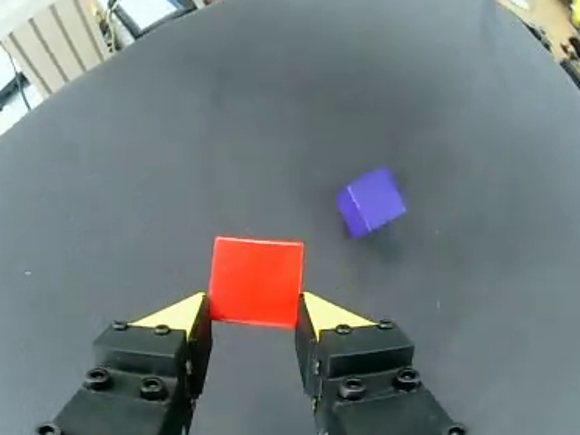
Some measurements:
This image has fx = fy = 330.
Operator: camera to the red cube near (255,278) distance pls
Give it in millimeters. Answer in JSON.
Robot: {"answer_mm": 117}
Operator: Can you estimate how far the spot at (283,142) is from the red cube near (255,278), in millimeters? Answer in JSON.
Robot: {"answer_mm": 130}
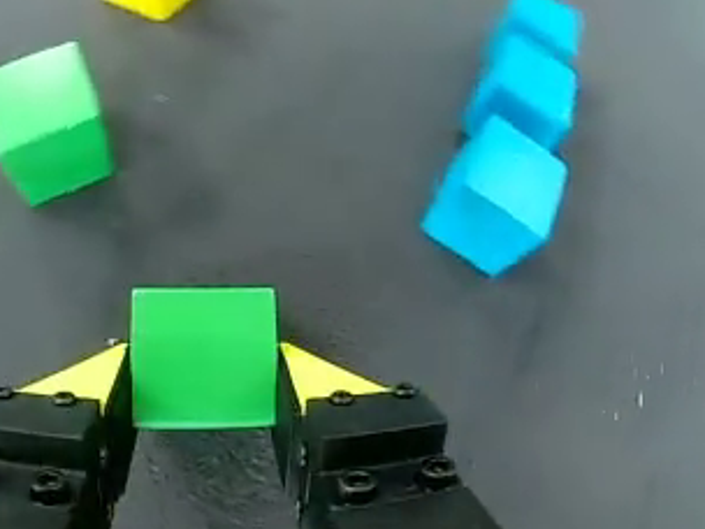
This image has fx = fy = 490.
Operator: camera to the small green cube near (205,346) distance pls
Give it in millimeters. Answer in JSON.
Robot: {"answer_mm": 97}
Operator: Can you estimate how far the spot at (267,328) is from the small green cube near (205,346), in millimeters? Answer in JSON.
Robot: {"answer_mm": 14}
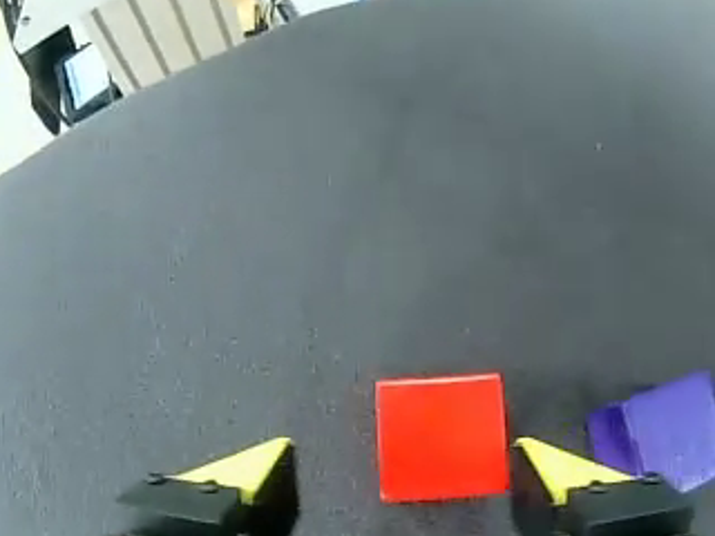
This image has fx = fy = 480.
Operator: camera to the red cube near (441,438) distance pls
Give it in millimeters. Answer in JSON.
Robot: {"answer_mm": 103}
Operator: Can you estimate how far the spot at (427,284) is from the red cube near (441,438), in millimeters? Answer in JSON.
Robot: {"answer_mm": 57}
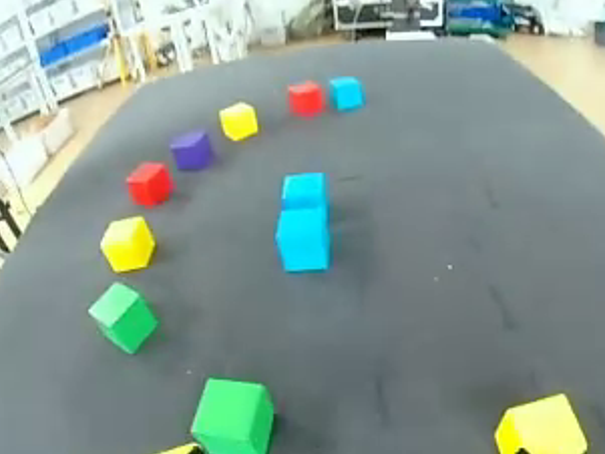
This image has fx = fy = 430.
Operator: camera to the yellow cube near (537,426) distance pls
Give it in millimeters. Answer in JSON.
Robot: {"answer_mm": 145}
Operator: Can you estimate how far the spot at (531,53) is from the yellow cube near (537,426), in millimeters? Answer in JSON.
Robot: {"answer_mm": 3843}
